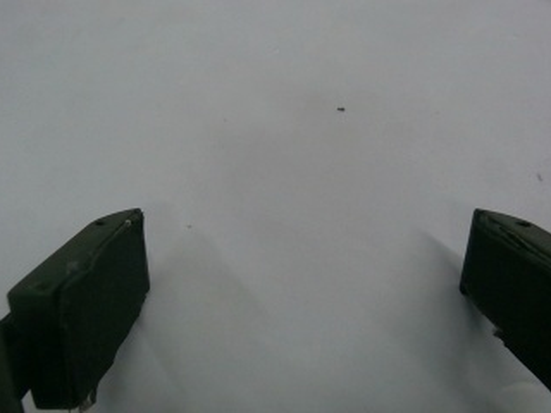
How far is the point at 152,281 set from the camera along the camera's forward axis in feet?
0.328

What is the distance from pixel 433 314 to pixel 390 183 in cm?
4.0

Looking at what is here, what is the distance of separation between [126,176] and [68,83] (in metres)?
0.049

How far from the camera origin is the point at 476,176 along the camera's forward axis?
11.7 cm

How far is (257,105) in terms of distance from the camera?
0.129 m

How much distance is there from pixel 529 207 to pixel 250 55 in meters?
0.107

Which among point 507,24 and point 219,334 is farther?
point 507,24

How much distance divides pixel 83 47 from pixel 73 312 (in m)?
0.121

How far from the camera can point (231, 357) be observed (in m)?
0.091

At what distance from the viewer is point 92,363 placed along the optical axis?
0.066 meters

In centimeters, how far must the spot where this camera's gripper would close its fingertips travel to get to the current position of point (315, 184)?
1.6

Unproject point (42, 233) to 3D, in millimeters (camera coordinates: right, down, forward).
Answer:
(-67, 8, 106)

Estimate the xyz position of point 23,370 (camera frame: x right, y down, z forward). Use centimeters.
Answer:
(-4.0, 2.6, 5.8)

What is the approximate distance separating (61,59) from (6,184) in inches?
2.19

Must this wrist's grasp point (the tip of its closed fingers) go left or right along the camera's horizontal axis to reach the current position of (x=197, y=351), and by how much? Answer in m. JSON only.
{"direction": "left", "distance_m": 0.027}

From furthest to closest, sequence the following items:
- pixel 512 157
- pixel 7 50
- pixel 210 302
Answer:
pixel 7 50 → pixel 512 157 → pixel 210 302

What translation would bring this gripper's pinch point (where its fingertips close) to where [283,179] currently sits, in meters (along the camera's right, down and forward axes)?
(-0.005, -0.017, 0.003)

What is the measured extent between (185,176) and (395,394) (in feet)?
0.271

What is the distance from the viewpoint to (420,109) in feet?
0.424

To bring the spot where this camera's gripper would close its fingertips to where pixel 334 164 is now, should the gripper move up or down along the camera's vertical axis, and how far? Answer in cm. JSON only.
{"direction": "up", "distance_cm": 2.2}

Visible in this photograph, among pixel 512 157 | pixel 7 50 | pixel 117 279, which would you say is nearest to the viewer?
pixel 117 279

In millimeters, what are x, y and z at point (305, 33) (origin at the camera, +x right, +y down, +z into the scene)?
(12, -68, 147)

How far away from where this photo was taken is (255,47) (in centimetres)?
14.3

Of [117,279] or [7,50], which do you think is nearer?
[117,279]

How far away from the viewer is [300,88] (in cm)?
13.3

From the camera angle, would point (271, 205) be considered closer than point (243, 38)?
Yes

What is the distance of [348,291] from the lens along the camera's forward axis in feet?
0.325
